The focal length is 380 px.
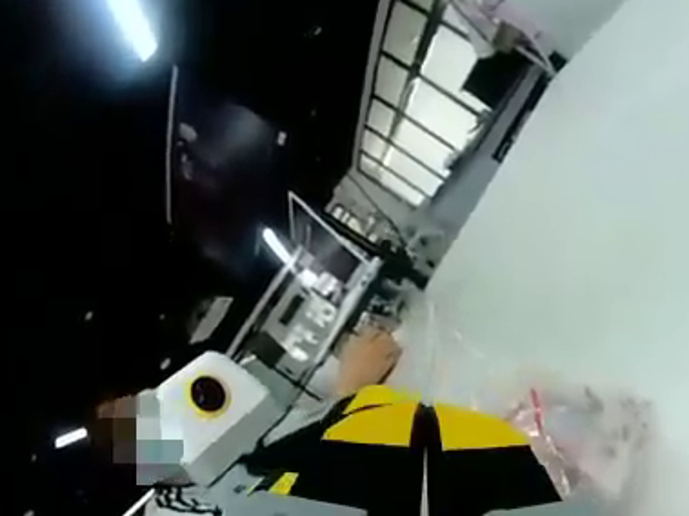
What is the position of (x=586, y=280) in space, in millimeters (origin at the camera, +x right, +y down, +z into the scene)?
(176, 20, 243)

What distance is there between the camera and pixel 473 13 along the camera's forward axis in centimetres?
214.7

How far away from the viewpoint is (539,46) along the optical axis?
2.134 meters

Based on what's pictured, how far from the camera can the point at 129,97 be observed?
2.183 m

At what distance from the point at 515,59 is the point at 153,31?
2.611 meters

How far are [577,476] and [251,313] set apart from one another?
5750 millimetres

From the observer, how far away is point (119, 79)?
6.572 ft

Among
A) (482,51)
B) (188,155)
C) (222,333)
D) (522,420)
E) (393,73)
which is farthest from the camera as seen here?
(222,333)

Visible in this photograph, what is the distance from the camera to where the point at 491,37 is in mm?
2171

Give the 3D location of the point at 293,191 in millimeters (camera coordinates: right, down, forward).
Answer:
(-115, -145, 846)

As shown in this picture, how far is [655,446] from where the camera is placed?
104 millimetres

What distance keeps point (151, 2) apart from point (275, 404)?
255.9 cm

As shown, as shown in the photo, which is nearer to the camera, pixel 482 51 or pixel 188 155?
pixel 188 155

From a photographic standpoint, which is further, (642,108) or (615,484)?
(642,108)

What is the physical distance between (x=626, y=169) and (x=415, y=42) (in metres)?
4.014

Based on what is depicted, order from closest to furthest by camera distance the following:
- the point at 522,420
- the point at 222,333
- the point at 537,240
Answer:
the point at 522,420 < the point at 537,240 < the point at 222,333

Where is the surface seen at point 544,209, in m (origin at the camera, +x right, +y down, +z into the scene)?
(0.248, -0.058, 0.431)

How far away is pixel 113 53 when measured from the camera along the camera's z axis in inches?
72.04

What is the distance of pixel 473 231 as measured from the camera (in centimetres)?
79.1

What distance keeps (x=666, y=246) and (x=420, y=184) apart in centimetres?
544.4

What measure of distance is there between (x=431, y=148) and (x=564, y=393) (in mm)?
4964

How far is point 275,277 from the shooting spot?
5.675m

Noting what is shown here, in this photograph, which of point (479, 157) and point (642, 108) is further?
point (479, 157)
